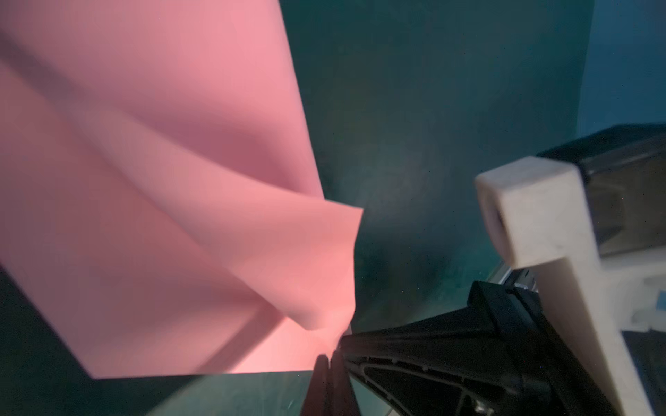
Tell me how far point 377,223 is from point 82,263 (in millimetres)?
124

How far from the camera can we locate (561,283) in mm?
79

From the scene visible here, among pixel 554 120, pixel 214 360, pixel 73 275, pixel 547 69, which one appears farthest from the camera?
pixel 554 120

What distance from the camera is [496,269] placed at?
0.28 meters

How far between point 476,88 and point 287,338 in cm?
20.5

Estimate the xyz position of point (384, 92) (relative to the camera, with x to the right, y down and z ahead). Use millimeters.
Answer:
(29, -62, 122)

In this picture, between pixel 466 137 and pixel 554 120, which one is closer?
pixel 466 137

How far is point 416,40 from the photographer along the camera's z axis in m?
0.13

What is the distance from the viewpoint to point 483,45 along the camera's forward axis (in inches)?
6.59

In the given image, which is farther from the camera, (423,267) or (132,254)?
(423,267)

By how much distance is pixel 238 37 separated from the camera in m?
0.08

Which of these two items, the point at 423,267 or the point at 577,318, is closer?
the point at 577,318

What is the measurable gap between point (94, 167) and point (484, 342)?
6.59 inches

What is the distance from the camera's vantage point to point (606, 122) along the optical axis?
33.5 cm

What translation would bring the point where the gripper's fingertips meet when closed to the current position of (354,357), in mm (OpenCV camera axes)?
(15, 26, 43)

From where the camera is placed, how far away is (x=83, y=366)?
0.239 ft

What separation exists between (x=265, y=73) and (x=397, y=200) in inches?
3.85

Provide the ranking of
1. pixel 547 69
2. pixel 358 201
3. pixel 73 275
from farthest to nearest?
1. pixel 547 69
2. pixel 358 201
3. pixel 73 275

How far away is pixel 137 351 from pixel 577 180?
148mm

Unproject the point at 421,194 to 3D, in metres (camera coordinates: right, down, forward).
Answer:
(0.063, -0.015, 0.160)

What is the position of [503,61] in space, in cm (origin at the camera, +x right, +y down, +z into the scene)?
(14.2, -11.9, 19.0)

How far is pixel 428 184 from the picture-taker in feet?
0.53

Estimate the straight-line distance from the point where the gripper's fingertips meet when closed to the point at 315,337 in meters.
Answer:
0.04

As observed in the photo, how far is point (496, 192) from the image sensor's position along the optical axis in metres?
0.08

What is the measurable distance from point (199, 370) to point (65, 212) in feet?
0.23

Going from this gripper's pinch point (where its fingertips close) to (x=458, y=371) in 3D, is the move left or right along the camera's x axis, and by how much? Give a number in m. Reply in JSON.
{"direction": "right", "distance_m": 0.060}

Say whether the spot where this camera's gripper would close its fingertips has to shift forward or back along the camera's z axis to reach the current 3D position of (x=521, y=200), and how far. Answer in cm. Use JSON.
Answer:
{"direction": "back", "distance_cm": 2.2}
